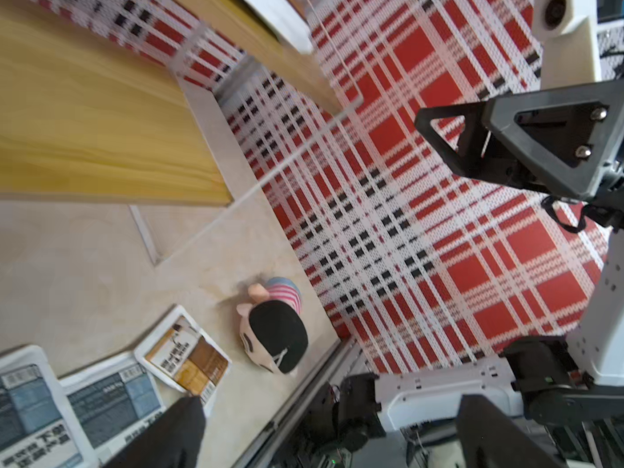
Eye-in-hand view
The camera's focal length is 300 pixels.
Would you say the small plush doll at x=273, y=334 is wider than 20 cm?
No.
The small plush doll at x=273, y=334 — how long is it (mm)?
147
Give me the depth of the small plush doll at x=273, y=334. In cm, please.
45.5
